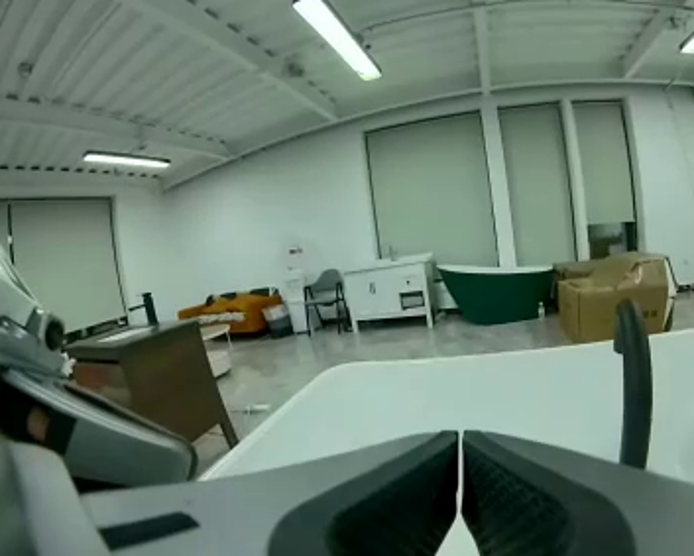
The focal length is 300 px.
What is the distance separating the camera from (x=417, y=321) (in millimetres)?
3588

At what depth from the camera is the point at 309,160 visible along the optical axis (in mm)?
4158

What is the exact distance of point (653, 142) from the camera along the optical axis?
7.074 feet

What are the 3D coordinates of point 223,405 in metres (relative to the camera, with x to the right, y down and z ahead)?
(-0.735, 0.704, 1.690)

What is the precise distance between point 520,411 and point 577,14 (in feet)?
10.867

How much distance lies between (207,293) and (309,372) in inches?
131.26

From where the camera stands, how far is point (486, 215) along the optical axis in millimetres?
3356

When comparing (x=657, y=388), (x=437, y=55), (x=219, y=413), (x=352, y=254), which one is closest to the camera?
(x=657, y=388)

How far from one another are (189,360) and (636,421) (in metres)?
1.781

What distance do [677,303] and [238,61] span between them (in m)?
5.014

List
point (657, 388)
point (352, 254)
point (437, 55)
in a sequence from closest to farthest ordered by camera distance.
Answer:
point (657, 388) → point (437, 55) → point (352, 254)

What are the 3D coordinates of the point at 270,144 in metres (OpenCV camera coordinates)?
(-1.202, -1.929, 4.394)

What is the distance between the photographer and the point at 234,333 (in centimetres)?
442.7

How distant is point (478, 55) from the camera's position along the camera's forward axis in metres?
2.376

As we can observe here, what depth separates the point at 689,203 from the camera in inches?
78.30

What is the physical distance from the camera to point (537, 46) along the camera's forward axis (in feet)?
7.285

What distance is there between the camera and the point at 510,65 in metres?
2.670

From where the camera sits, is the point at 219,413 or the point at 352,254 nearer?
the point at 219,413

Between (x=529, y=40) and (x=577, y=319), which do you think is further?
(x=529, y=40)

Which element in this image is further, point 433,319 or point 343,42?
point 433,319

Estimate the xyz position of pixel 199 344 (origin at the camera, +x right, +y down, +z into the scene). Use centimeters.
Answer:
(-79.6, 34.2, 162.0)

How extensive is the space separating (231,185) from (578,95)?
5.138m

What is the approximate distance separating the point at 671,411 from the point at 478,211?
3241mm
